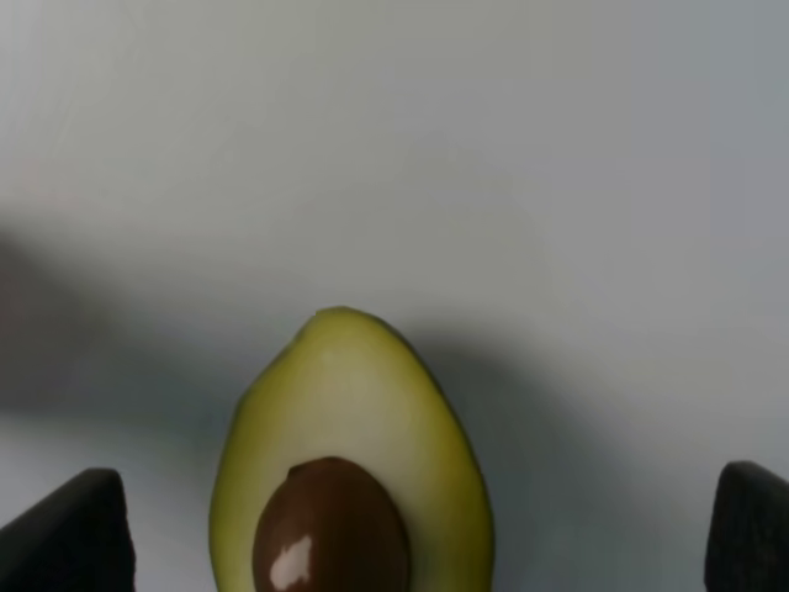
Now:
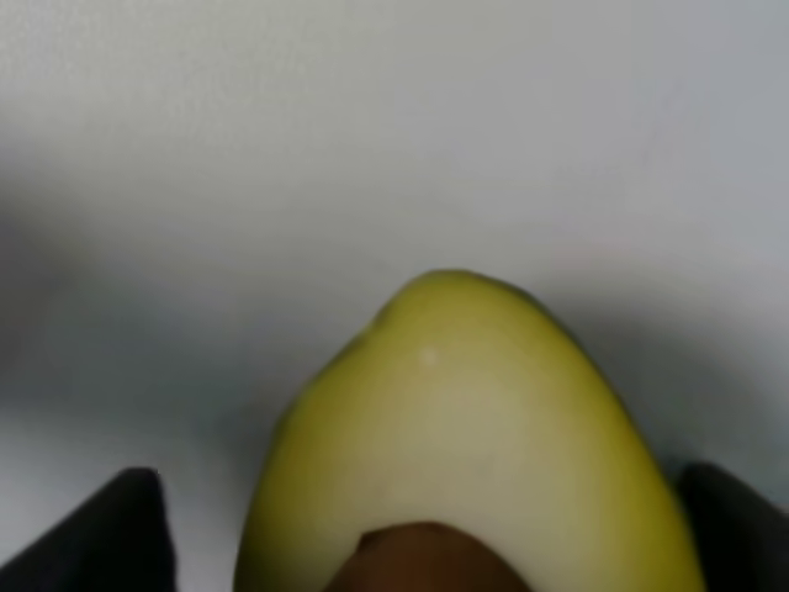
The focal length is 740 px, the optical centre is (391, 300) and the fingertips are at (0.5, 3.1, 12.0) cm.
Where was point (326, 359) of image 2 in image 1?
[267, 363]
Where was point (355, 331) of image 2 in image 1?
[284, 344]
